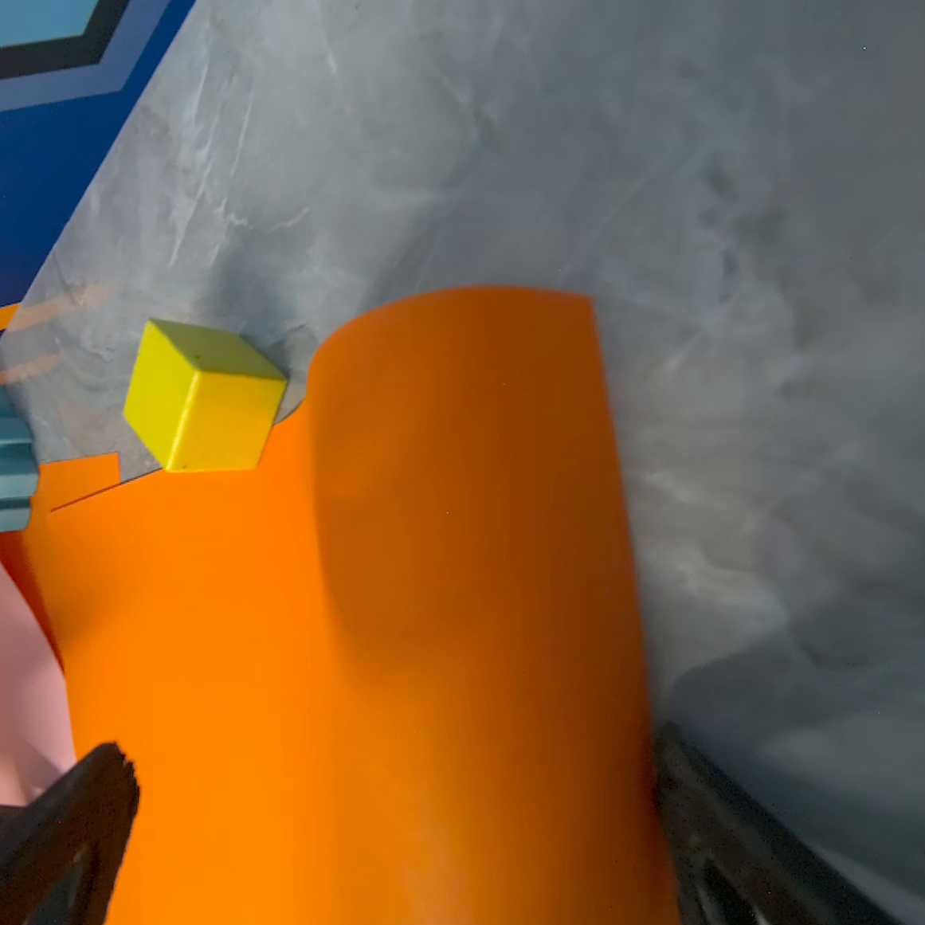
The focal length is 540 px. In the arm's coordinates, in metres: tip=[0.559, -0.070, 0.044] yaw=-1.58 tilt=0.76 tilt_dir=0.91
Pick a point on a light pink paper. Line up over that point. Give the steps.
Light pink paper: pixel (1, 682)
Spot straight below the gripper: (487, 700)
Offset right in the picture ≈ -0.323 m
Offset up in the picture ≈ -0.079 m, ignoring height (the point only appears above the landing spot because of the viewpoint)
Picture right, in the arm's axes = (cos(yaw), sin(yaw)) = (cos(-1.58), sin(-1.58)) = (-0.009, -1.000)
Picture up, in the arm's axes = (-sin(yaw), cos(yaw)) = (1.000, -0.009)
Move = offset right × picture right + offset up × picture up = -0.323 × (-0.009, -1.000) + (-0.079) × (1.000, -0.009) = (-0.076, 0.324) m
Target = tip + move = (0.559, -0.070) + (-0.076, 0.324) = (0.483, 0.254) m
Length of the move = √((-0.076)² + 0.324²) = 0.333 m
Lined up before the move (within 0.02 m)? 0.333 ≥ 0.02, so no
